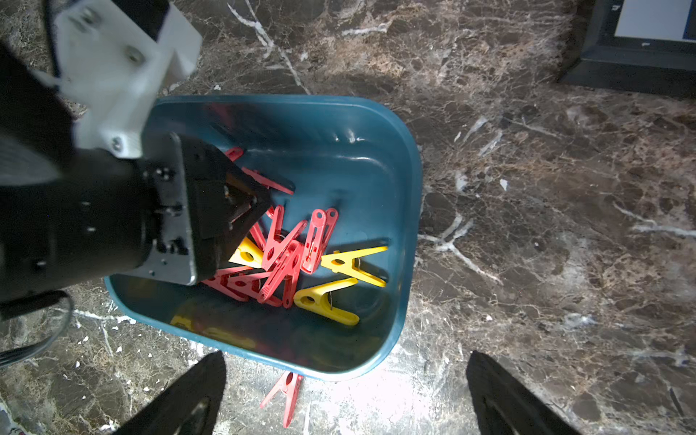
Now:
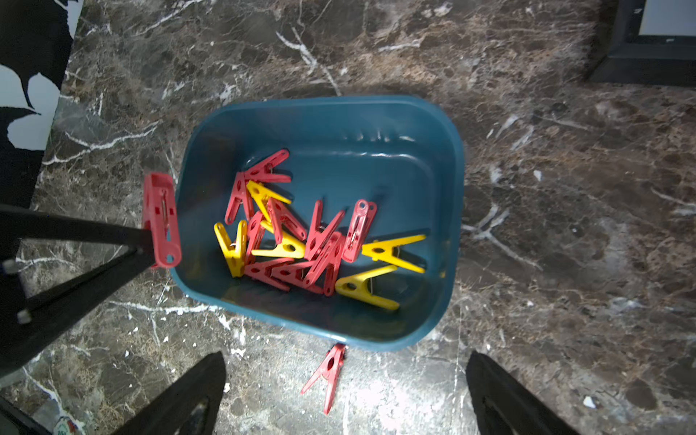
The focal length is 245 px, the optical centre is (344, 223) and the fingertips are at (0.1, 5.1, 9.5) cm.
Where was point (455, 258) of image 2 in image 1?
[412, 270]
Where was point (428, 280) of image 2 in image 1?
[389, 293]
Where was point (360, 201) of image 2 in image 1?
[317, 210]
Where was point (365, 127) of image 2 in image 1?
[323, 128]
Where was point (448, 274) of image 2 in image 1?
[404, 287]
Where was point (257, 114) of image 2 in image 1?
[206, 108]
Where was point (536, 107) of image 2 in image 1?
[506, 109]
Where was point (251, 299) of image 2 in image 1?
[205, 313]
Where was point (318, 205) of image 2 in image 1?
[277, 211]
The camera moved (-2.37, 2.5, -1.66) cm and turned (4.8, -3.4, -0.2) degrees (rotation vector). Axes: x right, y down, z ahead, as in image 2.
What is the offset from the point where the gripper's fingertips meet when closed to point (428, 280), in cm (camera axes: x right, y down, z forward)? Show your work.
Same point in image 1: (389, 293)
Lens distortion: small
Without the rotation = (389, 293) rotated by (-4.8, 3.4, 0.2) degrees = (405, 317)
Shift in y = 317 − 280 = 37 px
Pixels from centre = 317 − 223 = 94 px
Depth = (focal length × move down − pixels from centre × move ahead) / shift = (245 × 2.5 − 94 × (-1.66)) / 37 = (612.5 − (-156.04)) / 37 = 768.54 / 37 = 20.8 cm
Right of the camera ≈ 7.2 cm
Down from the camera ≈ 4.5 cm
From the fingertips = (right, down, depth) − fingertips = (7.2, 4.5, 20.8) − (0.1, 5.1, 9.5) = (7.1, -0.6, 11.3) cm
Between the fingers? no
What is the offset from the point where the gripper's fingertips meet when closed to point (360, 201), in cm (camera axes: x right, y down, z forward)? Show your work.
Same point in image 1: (317, 210)
Lens distortion: small
Without the rotation = (317, 210) rotated by (-4.8, 3.4, 0.2) degrees = (332, 230)
Shift in y = 230 − 201 = 29 px
Pixels from centre = 230 − 223 = 7 px
Depth = (focal length × move down − pixels from centre × move ahead) / shift = (245 × 2.5 − 7 × (-1.66)) / 29 = (612.5 − (-11.62)) / 29 = 624.12 / 29 = 21.5 cm
Right of the camera = (x − centre x) × depth / focal length = (360 − 344) × 21.5 / 245 = 1.4 cm
Down from the camera = (y − centre y) × depth / focal length = (201 − 223) × 21.5 / 245 = -1.9 cm
From the fingertips = (right, down, depth) − fingertips = (1.4, -1.9, 21.5) − (0.1, 5.1, 9.5) = (1.3, -7.0, 12.0) cm
Between the fingers? no
